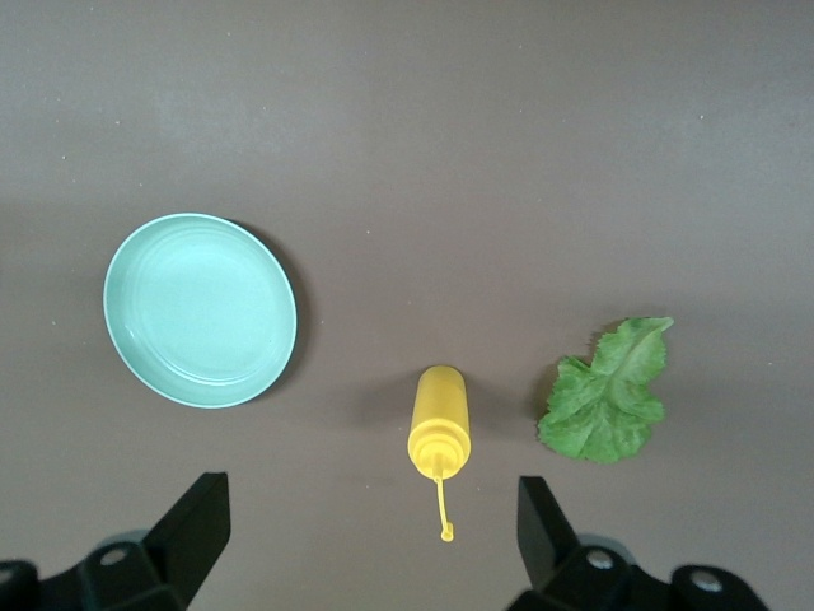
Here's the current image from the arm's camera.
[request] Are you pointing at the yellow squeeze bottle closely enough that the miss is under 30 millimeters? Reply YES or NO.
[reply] NO
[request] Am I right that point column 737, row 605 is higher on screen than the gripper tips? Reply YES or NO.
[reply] NO.
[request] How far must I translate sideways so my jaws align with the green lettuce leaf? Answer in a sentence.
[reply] The left-right offset of the green lettuce leaf with respect to the end effector is 205 millimeters to the right.
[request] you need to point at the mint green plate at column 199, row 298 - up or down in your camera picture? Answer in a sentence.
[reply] To point straight at the mint green plate, the robot's hand shifts in its camera picture up.
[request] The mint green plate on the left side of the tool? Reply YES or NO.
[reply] YES
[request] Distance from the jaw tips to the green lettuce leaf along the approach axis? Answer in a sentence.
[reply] Along where the gripper points, the separation between its tips and the green lettuce leaf is 313 millimeters.
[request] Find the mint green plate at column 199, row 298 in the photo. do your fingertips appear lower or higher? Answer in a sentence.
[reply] The fingertips are lower in the photo.
